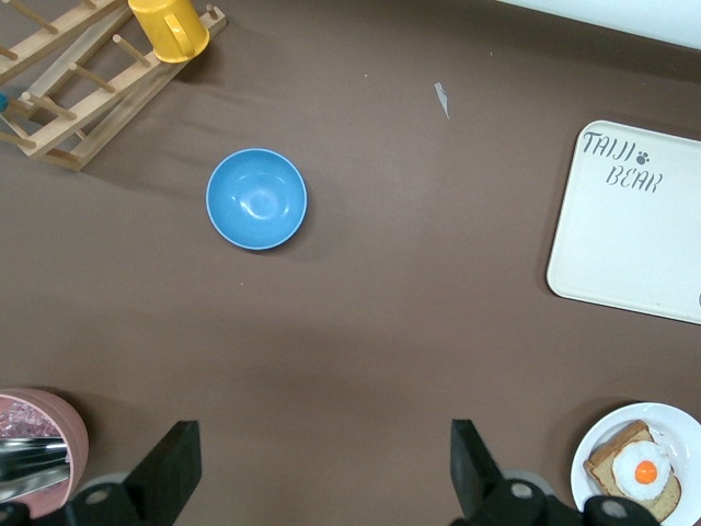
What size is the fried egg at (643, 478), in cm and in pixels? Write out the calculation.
Real size ≈ 9.1 cm
Edges: (635, 441), (649, 499)
Size in the image = √((649 − 635)² + (499 − 441)²) = 60 px
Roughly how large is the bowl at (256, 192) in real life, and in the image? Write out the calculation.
Real size ≈ 13.6 cm
Edges: (256, 148), (256, 249)
Size in the image = 249 − 148 = 101 px
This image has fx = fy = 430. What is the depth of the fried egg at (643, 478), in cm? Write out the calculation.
Depth = focal length × real size / size in the image = 430 × 9.1 / 60 = 65.2 cm
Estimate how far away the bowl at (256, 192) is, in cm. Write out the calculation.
Depth = focal length × real size / size in the image = 430 × 13.6 / 101 = 57.9 cm
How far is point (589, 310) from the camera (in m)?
0.638
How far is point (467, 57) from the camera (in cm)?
60.6
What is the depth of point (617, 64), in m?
0.611
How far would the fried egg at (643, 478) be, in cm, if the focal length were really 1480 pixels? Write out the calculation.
Depth = focal length × real size / size in the image = 1480 × 9.1 / 60 = 224.5 cm
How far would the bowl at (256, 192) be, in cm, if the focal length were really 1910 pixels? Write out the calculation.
Depth = focal length × real size / size in the image = 1910 × 13.6 / 101 = 257.2 cm
